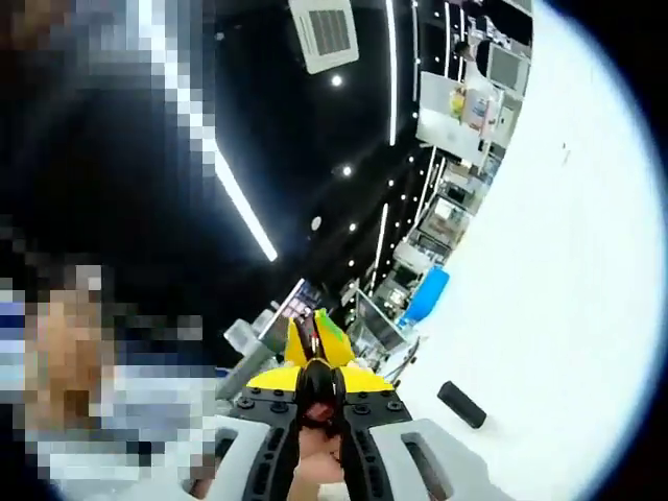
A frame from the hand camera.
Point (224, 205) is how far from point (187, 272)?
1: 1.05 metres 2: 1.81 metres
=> 1
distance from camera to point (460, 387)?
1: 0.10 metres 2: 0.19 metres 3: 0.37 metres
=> 2
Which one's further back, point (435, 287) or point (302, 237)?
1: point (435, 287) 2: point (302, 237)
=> 2
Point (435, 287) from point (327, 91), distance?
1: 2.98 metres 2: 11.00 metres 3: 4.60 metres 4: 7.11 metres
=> 1
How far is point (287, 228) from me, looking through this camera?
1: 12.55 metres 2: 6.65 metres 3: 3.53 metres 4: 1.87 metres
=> 3
